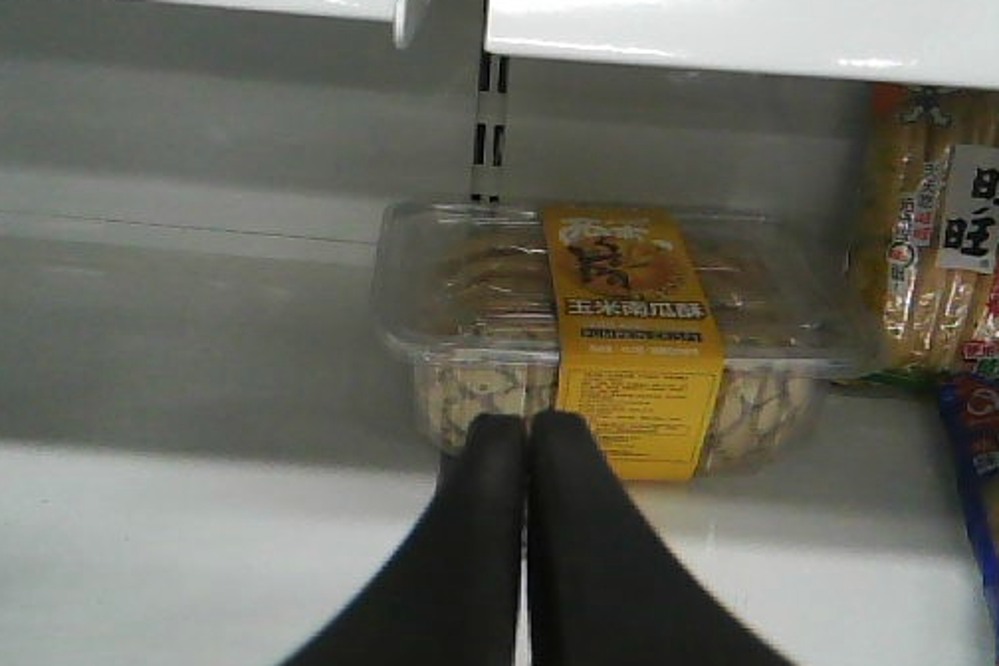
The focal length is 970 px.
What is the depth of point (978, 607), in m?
0.44
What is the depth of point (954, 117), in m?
0.55
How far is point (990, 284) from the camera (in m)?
0.56
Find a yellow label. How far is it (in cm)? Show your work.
Location: (615, 341)
Edges: (559, 346), (720, 336)
Size in the image = sqrt((720 - 559)^2 + (346 - 336)^2) = 161 px
Actual size ≈ 7.4 cm
Distance from the camera = focal length * actual size / size in the image = 970 * 7.4 / 161 = 44.6 cm
